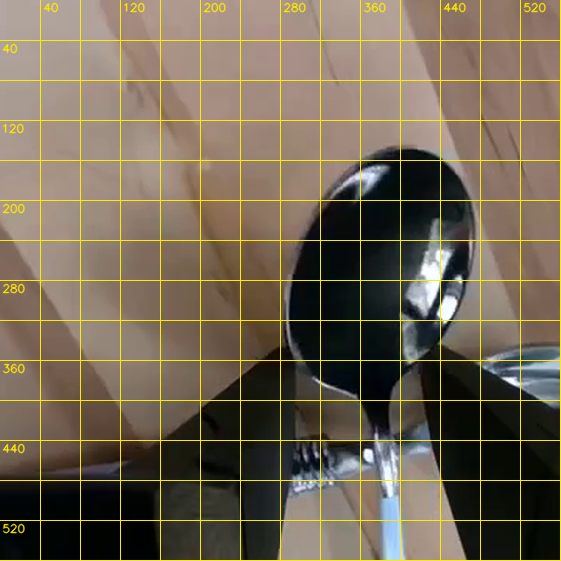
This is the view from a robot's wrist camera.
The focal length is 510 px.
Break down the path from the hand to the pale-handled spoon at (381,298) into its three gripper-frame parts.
0.2 centimetres to the right, 1.9 centimetres up, 0.7 centimetres back.
